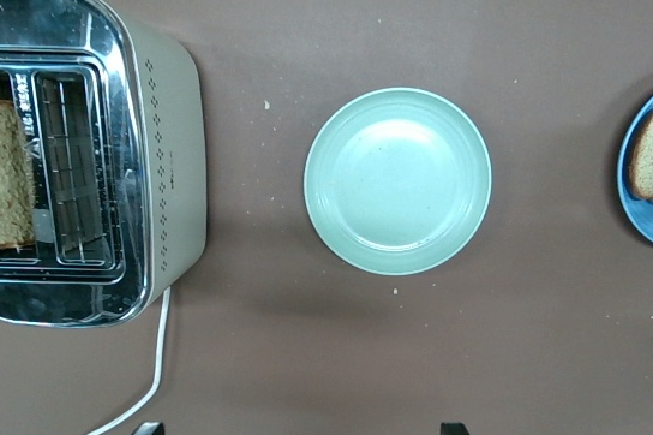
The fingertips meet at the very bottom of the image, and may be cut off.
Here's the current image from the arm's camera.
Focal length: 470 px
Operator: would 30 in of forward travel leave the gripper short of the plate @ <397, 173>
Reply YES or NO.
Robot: NO.
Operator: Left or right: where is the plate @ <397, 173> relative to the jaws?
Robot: It's right for the plate @ <397, 173>.
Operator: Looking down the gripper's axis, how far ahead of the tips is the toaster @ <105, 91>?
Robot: Approximately 17.3 cm.
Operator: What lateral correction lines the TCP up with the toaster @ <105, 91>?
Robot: About 15.1 cm left.
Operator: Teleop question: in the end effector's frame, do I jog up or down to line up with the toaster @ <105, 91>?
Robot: It's up in the gripper's frame.
